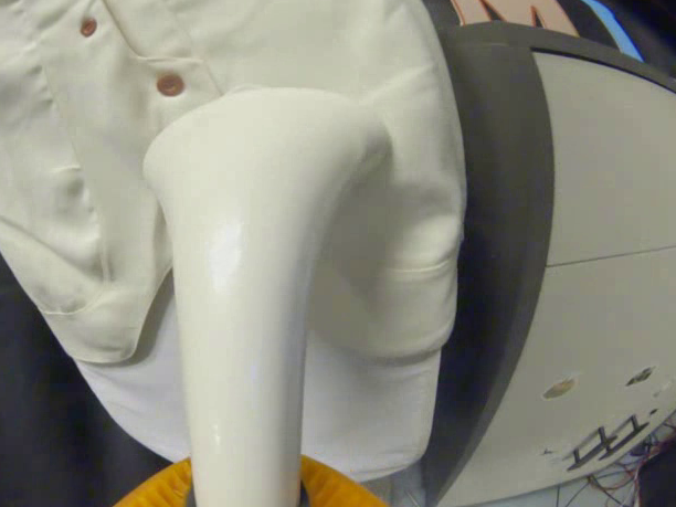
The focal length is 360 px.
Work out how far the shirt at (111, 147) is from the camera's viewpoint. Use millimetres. Seen from the camera, the shirt at (111, 147) lies at a depth of 175 mm.
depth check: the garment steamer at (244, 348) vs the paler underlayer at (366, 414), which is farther Seen from the camera, of the garment steamer at (244, 348) and the paler underlayer at (366, 414) the further one is the paler underlayer.
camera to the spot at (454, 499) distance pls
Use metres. In this image, the depth of the spot at (454, 499) is roughly 0.487 m.
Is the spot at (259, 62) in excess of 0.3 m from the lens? nope
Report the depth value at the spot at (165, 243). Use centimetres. Measured from the camera, the spot at (165, 243) is 20.0 cm away.
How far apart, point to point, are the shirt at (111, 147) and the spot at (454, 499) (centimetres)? A string stretched from the shirt at (111, 147) to the spot at (454, 499) would measure 74.2 cm.
